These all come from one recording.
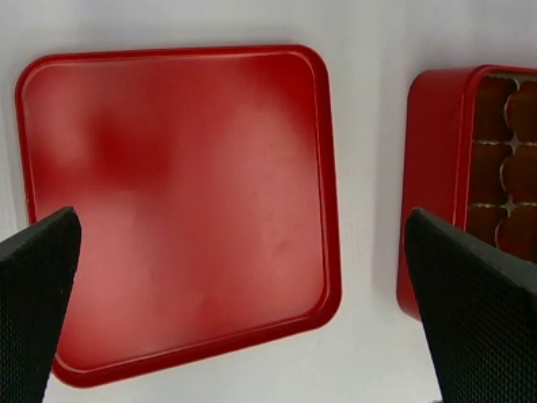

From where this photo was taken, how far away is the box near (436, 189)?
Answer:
35.5 cm
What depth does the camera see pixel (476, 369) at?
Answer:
10.8 cm
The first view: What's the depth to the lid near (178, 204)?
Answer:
31.7 cm
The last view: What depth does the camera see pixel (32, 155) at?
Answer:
27.8 cm
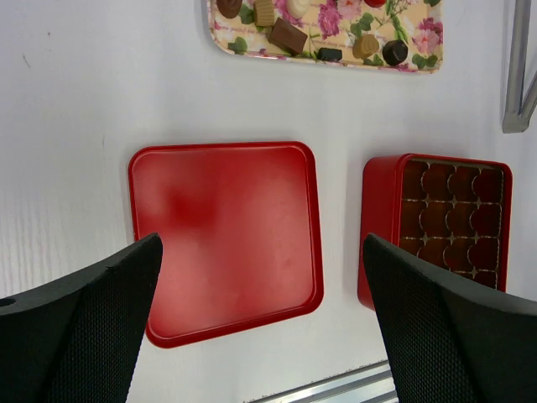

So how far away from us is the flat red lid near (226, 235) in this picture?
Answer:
32.6 cm
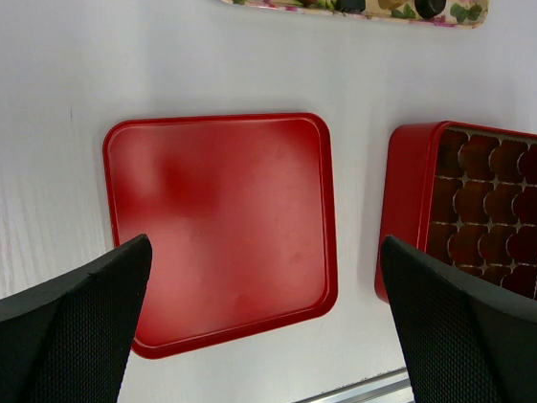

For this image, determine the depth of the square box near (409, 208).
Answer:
33.9 cm
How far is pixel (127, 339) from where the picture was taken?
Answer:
12.4 cm
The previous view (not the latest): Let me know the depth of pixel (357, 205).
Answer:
38.7 cm
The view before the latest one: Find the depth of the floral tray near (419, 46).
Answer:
40.9 cm
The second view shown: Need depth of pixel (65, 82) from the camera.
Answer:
26.9 cm
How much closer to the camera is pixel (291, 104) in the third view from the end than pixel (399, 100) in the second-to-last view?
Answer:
6.7 cm
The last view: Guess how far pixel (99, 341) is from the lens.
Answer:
10.4 cm
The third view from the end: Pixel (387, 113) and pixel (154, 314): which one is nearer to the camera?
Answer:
Pixel (154, 314)
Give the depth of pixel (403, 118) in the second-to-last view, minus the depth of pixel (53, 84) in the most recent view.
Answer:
15.0 cm
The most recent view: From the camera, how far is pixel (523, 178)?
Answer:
37.3 cm
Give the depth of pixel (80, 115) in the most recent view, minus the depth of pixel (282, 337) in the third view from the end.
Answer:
-9.4 cm
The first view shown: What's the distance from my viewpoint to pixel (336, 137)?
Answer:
35.7 cm
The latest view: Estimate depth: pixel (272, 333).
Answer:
34.2 cm
